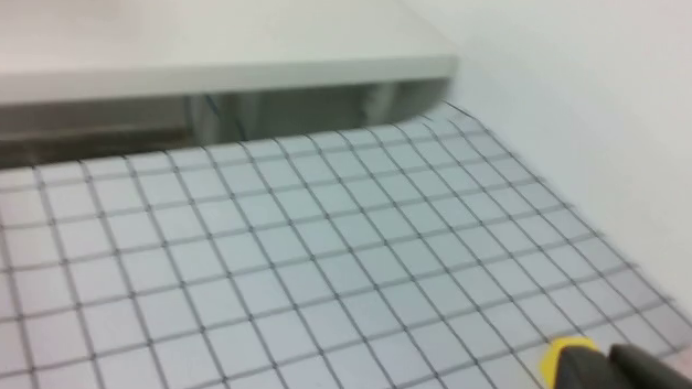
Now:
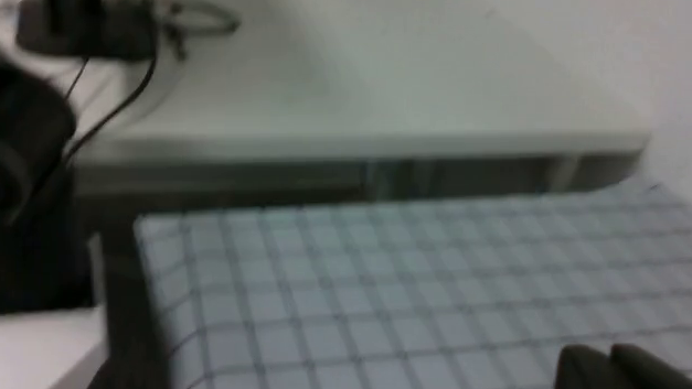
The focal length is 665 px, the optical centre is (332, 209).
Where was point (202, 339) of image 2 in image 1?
out of view
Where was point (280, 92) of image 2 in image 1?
[61, 15]
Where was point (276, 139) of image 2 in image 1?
[55, 70]
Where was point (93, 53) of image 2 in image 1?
out of view
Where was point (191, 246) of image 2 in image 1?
out of view
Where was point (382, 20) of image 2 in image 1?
out of view
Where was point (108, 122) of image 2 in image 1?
out of view
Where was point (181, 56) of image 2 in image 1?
out of view
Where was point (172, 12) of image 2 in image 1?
out of view
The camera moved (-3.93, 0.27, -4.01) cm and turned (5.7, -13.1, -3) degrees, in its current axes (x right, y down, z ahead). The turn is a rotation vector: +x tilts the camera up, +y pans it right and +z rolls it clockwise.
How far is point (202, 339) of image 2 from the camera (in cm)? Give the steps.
Match in image 1: out of view, so can't triangulate
Depth ≈ 52.3 cm
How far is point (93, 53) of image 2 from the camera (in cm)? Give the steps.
Match in image 1: out of view, so can't triangulate
Depth ≈ 73.1 cm
